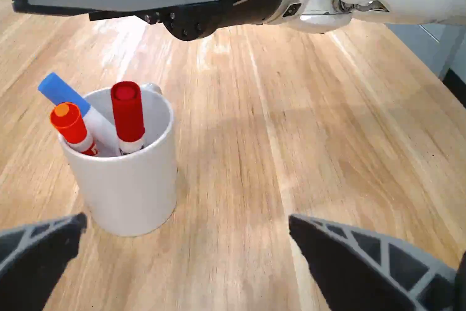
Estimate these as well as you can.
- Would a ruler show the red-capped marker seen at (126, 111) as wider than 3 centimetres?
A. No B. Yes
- A
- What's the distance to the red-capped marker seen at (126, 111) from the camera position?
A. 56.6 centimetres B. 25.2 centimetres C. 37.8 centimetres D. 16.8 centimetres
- D
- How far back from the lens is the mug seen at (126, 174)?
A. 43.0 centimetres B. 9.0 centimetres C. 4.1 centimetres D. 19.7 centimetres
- D
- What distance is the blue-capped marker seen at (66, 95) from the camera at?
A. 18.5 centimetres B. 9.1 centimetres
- A
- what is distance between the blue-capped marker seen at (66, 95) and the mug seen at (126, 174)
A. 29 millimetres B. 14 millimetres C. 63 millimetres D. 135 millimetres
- C
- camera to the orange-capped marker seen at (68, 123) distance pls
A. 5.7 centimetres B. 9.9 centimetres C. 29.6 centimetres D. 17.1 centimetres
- D
